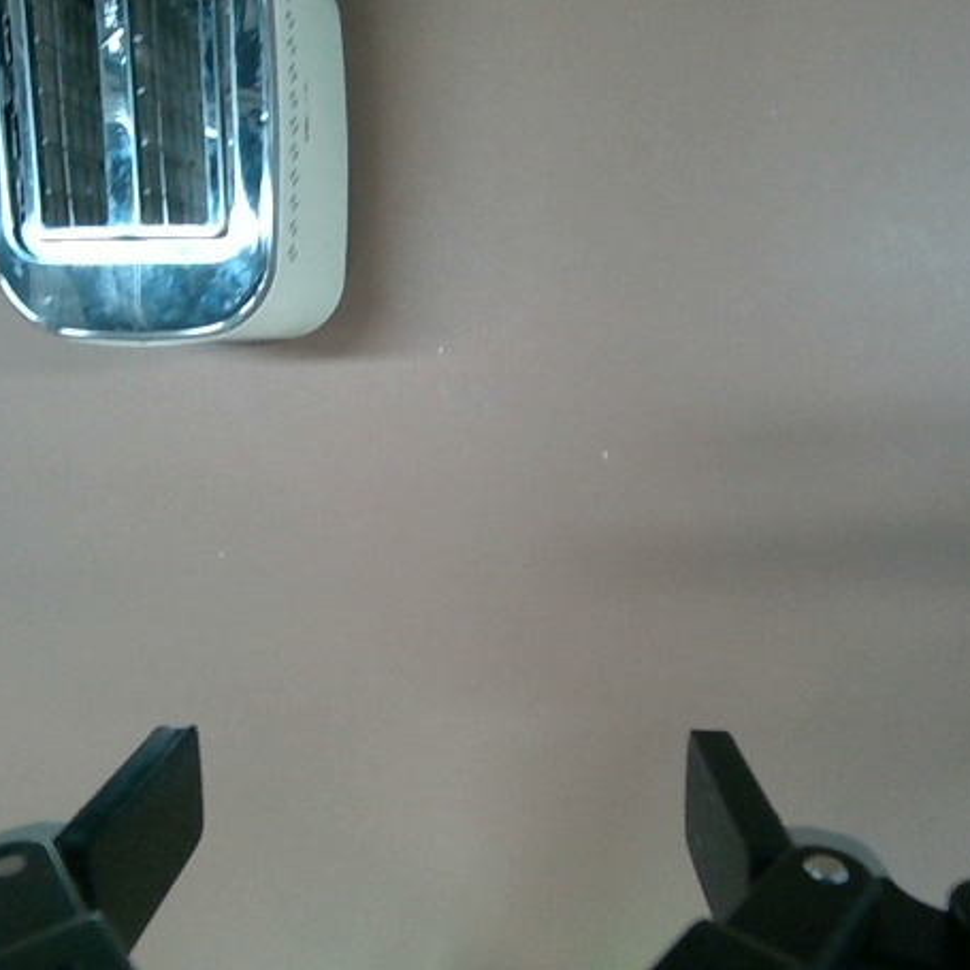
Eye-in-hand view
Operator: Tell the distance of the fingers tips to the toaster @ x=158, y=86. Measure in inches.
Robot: about 15.9 inches
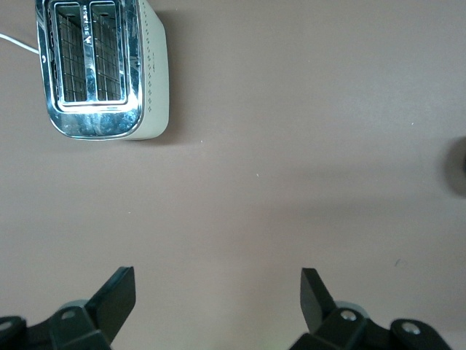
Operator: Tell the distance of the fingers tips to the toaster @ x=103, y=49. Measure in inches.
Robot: about 16.8 inches
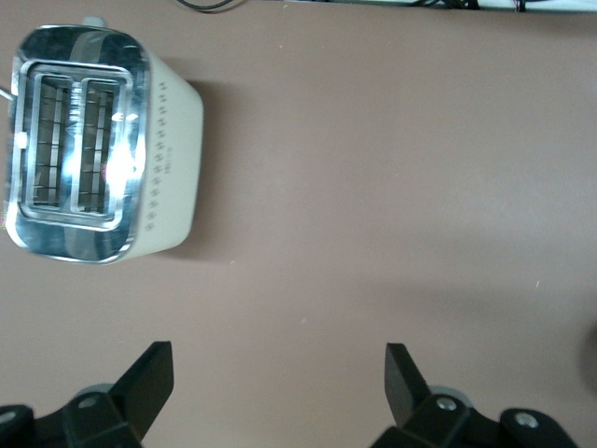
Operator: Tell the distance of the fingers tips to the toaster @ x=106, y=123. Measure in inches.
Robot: about 14.7 inches
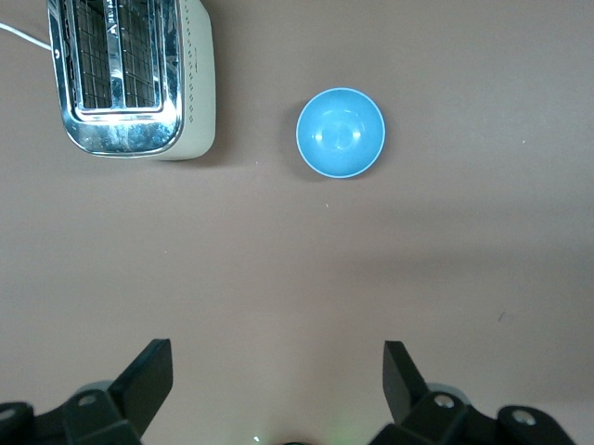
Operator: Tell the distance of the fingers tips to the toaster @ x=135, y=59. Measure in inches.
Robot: about 17.1 inches
